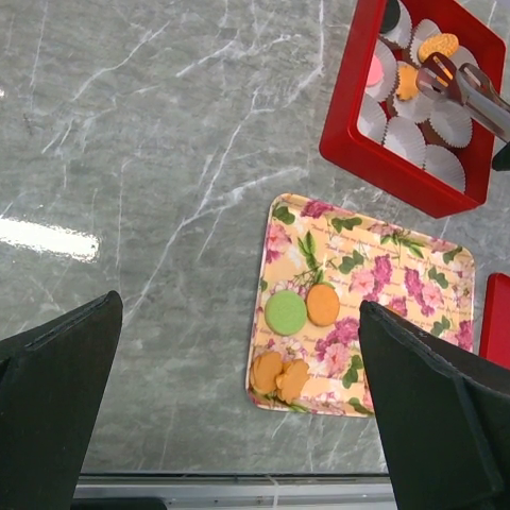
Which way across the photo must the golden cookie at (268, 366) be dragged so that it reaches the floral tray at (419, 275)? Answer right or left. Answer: right
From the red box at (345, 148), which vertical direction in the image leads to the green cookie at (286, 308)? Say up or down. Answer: down
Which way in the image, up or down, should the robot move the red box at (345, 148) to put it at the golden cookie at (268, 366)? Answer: down
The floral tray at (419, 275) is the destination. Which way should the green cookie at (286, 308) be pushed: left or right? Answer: right
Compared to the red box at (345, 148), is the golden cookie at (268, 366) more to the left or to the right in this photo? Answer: left
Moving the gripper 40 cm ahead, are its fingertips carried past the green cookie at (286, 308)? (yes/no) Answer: yes
